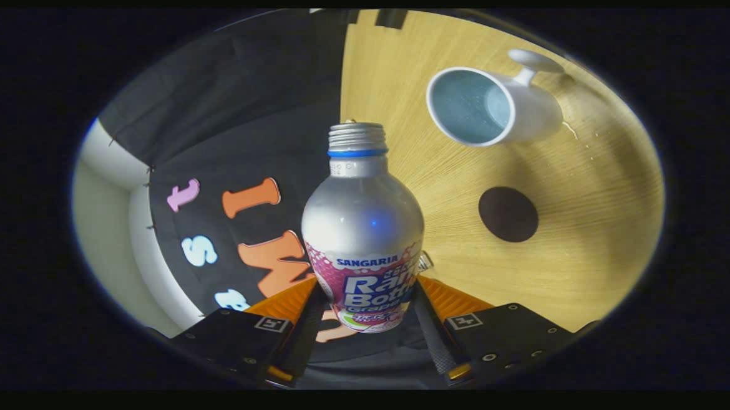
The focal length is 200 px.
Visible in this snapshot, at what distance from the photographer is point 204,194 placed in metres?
0.58

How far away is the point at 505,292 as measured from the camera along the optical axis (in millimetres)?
203

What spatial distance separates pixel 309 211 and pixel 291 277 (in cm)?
67.8

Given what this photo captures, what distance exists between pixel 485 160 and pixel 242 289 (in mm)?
859

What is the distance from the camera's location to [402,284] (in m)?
0.10

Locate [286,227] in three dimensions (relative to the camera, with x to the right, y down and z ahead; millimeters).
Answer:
(-263, 87, 649)

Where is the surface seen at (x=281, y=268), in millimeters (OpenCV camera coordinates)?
(-296, 261, 652)

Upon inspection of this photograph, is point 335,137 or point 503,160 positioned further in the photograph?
point 503,160

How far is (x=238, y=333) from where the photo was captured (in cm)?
5.6

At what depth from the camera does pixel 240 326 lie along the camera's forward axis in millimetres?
62

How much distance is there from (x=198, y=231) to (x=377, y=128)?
83.7 centimetres

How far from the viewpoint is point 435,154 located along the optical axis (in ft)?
0.80

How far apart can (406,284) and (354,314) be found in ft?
0.13

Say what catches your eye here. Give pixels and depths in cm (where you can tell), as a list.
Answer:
- cup (487,107)
- dark coaster (508,214): 16.9 cm
- table (581,237)
- bottle (362,224): 8.5 cm

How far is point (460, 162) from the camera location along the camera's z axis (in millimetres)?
207

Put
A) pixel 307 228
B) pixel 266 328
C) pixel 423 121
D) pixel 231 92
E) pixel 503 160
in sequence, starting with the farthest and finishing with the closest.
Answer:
pixel 231 92 > pixel 423 121 > pixel 503 160 > pixel 307 228 > pixel 266 328

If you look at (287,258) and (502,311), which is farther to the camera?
(287,258)

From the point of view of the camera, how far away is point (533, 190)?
0.428 feet
